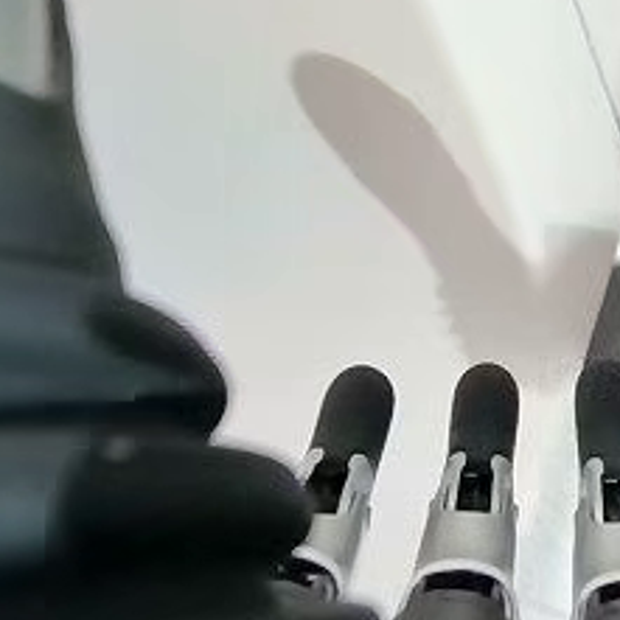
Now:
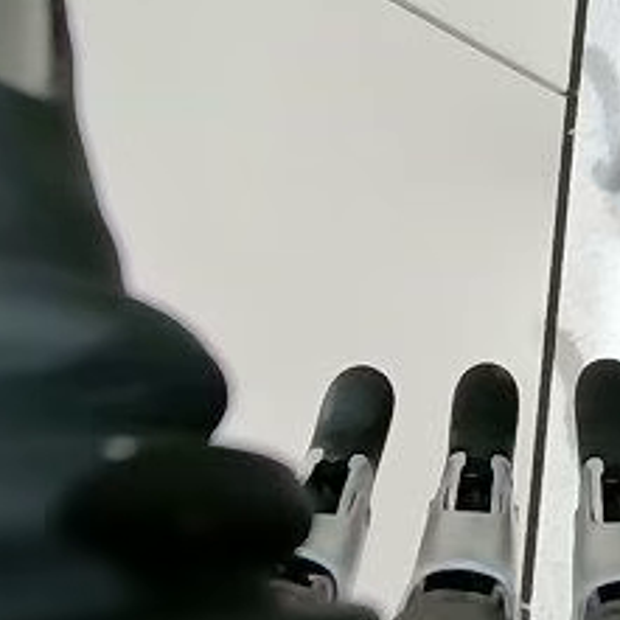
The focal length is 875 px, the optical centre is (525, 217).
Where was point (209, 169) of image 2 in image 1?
[416, 93]
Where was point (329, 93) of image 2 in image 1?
[509, 71]
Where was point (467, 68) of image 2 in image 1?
[592, 108]
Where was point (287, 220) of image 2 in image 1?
[447, 183]
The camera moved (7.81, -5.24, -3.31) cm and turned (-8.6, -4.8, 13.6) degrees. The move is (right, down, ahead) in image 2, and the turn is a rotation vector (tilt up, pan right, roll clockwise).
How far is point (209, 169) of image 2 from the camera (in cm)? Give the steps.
Same point in image 1: (416, 93)
Lens distortion: small
Without the rotation = (416, 93) rotated by (8.6, 4.8, -13.6) degrees = (445, -21)
Disparity in x = 445 − 209 = 236 px
Pixels from centre = 445 − 525 = -80 px
Depth = (focal length × move right − pixels from centre × move ahead) ÷ disparity = (875 × 7.81 − (-80) × (-3.31)) ÷ 236 = (6833.75 − 264.8) ÷ 236 = 6568.95 ÷ 236 = 27.8 cm
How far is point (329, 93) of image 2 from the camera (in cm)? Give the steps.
Same point in image 1: (509, 71)
Lens distortion: small
Without the rotation = (509, 71) rotated by (8.6, 4.8, -13.6) degrees = (531, -68)
Disparity in x = 531 − 329 = 202 px
Pixels from centre = 531 − 525 = 6 px
Depth = (focal length × move right − pixels from centre × move ahead) ÷ disparity = (875 × 7.81 − 6 × (-3.31)) ÷ 202 = (6833.75 − (-19.86)) ÷ 202 = 6853.61 ÷ 202 = 33.9 cm
